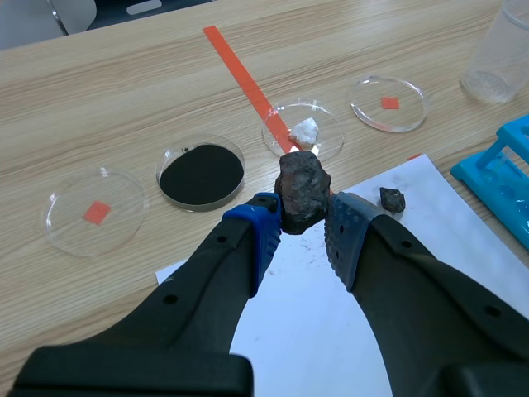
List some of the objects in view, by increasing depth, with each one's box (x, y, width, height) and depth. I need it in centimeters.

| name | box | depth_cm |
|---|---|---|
| white paper sheet | [231, 155, 298, 242] | 24.9 |
| clear petri dish | [43, 167, 105, 89] | 29.7 |
| orange tape strip | [83, 201, 28, 25] | 29.8 |
| blue tube rack | [450, 115, 79, 134] | 31.3 |
| black powder | [160, 144, 84, 61] | 31.9 |
| clear petri dish | [155, 134, 90, 78] | 32.1 |
| white rock | [289, 117, 29, 29] | 34.0 |
| clear petri dish | [261, 99, 83, 63] | 35.1 |
| clear plastic cup | [461, 0, 68, 103] | 36.1 |
| orange tape strip | [203, 26, 98, 127] | 37.6 |
| clear petri dish | [350, 75, 79, 57] | 38.3 |

